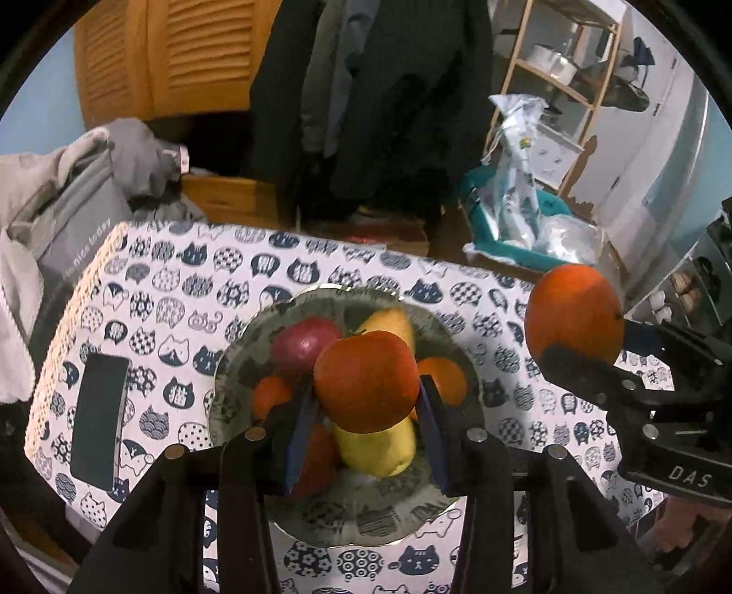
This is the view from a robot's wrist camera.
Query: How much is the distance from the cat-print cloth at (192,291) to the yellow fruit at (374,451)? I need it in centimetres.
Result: 27.1 centimeters
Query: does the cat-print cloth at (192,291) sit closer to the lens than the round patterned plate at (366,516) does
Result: No
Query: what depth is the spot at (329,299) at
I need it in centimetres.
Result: Somewhere near 31.5 centimeters.
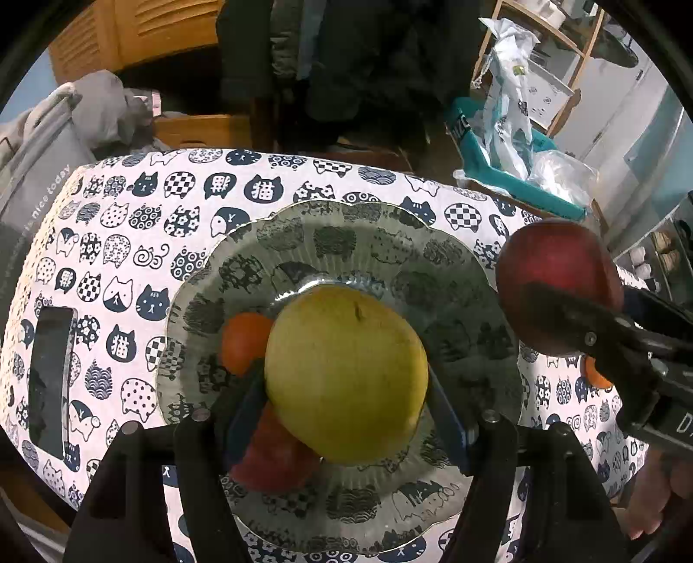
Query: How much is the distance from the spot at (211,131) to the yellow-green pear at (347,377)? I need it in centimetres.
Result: 73.5 centimeters
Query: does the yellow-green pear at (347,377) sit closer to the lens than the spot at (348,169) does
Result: Yes
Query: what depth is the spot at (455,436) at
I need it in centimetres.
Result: Somewhere near 6.9 centimeters.
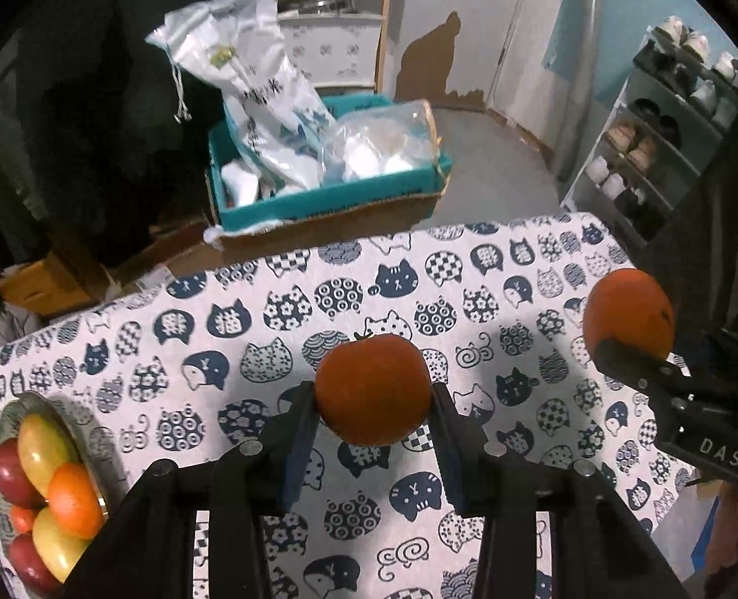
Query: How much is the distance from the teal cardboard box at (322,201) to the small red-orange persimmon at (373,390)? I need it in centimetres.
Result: 34.1 centimeters
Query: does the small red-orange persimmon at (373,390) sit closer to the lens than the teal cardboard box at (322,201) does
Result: Yes
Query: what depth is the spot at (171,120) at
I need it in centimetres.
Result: Somewhere near 33.8 centimeters.
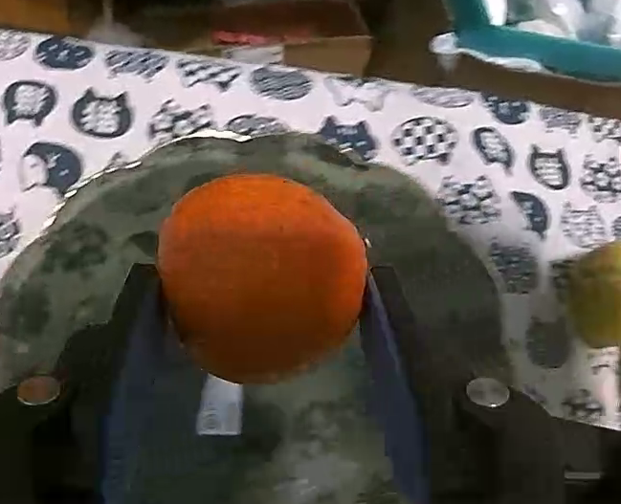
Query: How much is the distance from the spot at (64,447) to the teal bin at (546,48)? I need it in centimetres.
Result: 54.3 centimeters
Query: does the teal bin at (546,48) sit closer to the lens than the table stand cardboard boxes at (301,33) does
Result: Yes
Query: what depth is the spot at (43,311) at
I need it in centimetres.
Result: Somewhere near 29.8 centimeters.
